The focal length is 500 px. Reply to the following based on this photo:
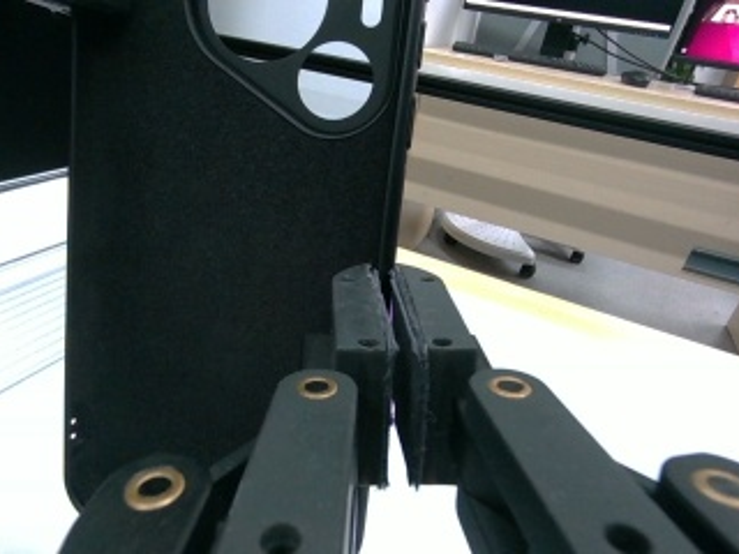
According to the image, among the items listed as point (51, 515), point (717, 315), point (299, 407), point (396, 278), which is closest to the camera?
point (299, 407)

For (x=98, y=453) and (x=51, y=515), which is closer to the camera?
(x=98, y=453)

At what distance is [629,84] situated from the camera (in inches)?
51.62

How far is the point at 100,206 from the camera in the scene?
13.3cm

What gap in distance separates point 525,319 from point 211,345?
0.32 m

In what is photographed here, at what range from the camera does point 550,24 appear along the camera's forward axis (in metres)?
1.66

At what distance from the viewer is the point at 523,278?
194.3cm

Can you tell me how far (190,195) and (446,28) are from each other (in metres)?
1.66

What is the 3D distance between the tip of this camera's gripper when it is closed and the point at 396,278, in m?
0.01

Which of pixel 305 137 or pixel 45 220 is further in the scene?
pixel 45 220

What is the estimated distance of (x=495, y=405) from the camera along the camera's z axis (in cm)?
6.7

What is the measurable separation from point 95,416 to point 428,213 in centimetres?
194.8

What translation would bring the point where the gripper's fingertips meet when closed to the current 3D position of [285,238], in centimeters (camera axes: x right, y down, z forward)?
(-2.5, -1.7, 2.5)

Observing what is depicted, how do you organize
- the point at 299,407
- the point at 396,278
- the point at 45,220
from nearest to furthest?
the point at 299,407 → the point at 396,278 → the point at 45,220

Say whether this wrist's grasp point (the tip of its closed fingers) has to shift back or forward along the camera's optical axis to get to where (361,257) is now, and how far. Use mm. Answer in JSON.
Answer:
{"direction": "forward", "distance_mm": 27}

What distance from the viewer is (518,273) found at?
1.96 metres

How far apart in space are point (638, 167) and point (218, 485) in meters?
1.44

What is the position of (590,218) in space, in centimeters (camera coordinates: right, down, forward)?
(59.4, -15.9, 139.3)

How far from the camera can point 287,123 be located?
12.6cm

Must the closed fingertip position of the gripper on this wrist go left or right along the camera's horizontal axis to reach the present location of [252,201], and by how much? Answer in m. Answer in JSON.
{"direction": "left", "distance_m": 0.033}

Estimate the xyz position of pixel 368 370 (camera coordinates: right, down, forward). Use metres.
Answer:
(0.000, 0.014, 0.078)

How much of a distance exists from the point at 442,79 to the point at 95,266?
1041 mm

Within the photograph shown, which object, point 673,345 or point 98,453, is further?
point 673,345

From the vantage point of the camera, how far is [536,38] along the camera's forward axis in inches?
74.12

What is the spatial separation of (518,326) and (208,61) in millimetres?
338

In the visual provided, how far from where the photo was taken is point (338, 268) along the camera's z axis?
14.1 centimetres

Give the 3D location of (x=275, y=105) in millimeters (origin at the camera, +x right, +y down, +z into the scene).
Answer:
(-24, -43, 125)
